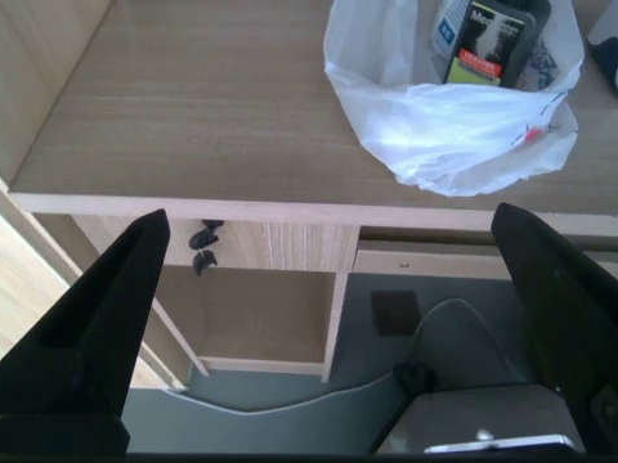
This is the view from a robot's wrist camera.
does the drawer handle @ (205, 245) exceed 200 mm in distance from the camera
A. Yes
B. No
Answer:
A
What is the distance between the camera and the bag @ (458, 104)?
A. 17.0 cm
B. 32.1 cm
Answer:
B
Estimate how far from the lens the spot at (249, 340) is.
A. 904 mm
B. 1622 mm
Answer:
A
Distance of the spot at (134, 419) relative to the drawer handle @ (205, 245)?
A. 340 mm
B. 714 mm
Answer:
B
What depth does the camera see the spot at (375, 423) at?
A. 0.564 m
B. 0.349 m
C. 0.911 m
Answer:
C
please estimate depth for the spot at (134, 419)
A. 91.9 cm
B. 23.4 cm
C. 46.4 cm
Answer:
A
